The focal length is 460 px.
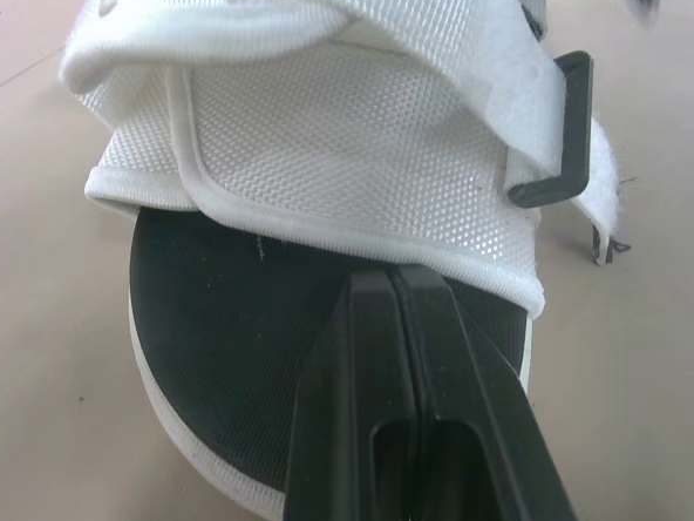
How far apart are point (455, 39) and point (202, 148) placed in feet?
0.180

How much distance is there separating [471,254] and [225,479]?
0.221 feet

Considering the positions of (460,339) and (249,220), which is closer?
(460,339)

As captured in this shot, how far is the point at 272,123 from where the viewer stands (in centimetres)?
9.8

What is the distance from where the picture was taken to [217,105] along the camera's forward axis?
0.329 feet

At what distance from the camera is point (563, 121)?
0.101 meters

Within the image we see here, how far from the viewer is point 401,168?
9.5 centimetres

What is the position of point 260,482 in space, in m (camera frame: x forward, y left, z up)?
(0.090, 0.017, -0.043)

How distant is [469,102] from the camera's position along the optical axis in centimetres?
8.3

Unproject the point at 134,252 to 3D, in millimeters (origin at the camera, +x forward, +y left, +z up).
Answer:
(113, 52, 2)

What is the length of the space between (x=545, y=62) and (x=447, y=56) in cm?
3.8

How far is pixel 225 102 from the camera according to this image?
100mm

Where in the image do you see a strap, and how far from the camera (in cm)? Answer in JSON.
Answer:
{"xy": [442, 21], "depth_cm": 7.1}

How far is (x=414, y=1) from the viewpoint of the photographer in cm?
6.9

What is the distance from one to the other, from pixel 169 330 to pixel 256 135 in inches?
1.77

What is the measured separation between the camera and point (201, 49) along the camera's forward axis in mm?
73

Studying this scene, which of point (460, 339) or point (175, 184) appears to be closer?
point (460, 339)

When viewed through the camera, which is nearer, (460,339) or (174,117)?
(460,339)
